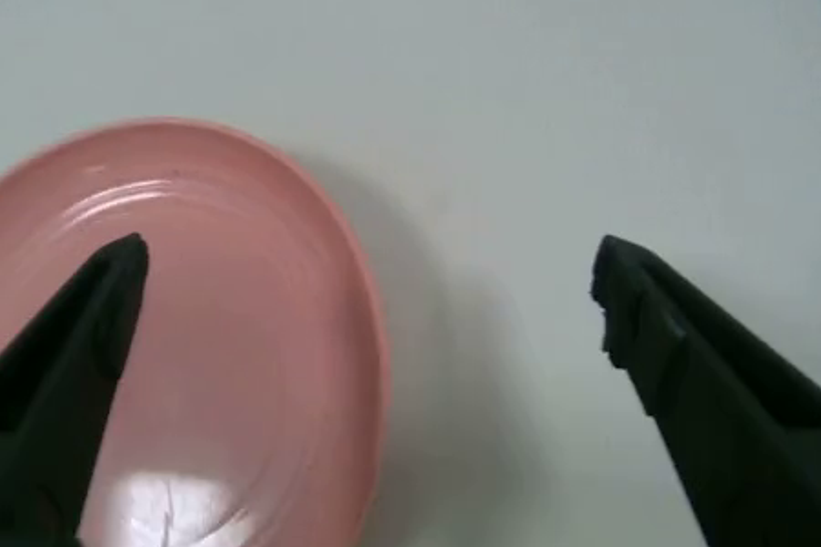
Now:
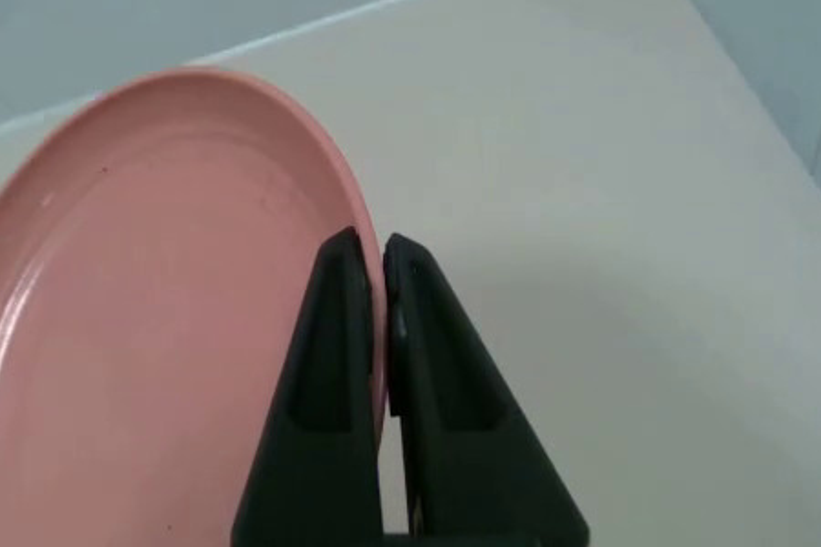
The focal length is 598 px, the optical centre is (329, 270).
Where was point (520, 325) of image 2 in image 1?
[407, 146]
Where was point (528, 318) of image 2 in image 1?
[417, 137]
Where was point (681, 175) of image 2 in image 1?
out of view
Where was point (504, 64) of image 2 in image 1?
out of view
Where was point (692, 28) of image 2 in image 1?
out of view
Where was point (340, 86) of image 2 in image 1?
out of view
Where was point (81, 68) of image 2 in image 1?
out of view
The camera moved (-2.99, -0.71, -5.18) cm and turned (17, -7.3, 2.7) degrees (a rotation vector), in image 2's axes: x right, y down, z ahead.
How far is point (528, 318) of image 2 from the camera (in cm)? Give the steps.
Match in image 1: (417, 137)
Lens distortion: small
Corrected for the turn = (417, 137) rotated by (-17, 7.3, -2.7) degrees = (492, 310)
Disparity in x = 492 - 528 = -36 px
Pixels from centre = 492 - 329 = 163 px
Depth = (focal length * move right - pixels from centre * move ahead) / disparity = (598 * (-2.99) - 163 * (-5.18)) / (-36) = (-1788.02 - (-844.34)) / (-36) = -943.68 / (-36) = 26.2 cm
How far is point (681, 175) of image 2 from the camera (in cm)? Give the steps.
Match in image 1: out of view, so can't triangulate
Depth: about 27.7 cm
